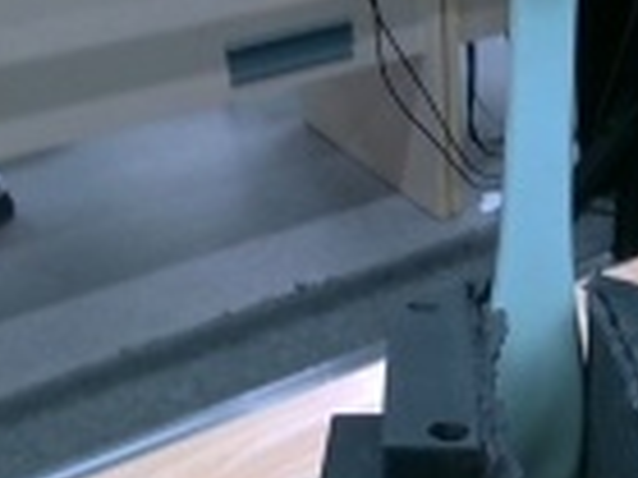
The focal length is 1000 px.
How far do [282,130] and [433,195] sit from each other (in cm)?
53.5

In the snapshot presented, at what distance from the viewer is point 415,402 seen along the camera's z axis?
3.29 inches

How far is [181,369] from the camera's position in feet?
5.16

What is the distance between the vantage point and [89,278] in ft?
5.95

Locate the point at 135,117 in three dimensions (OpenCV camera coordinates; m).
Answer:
(-0.269, -0.180, 1.553)

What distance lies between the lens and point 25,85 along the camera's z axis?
146.3 cm

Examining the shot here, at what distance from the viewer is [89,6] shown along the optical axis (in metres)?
1.45

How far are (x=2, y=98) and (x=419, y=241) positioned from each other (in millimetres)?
749

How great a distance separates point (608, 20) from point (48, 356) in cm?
102.0

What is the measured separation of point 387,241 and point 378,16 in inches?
16.13

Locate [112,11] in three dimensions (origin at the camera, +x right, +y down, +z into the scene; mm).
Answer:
(-284, -318, 1470)

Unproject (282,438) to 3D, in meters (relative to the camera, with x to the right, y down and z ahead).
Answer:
(-0.016, 0.093, 0.464)

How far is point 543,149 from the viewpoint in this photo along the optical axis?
11.1cm

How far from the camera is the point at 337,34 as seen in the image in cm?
163.9

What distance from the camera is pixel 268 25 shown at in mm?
1581

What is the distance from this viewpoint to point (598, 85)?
5.134 ft

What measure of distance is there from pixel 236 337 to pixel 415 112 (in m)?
0.53

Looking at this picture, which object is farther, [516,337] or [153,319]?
[153,319]

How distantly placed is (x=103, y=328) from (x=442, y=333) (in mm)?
1626
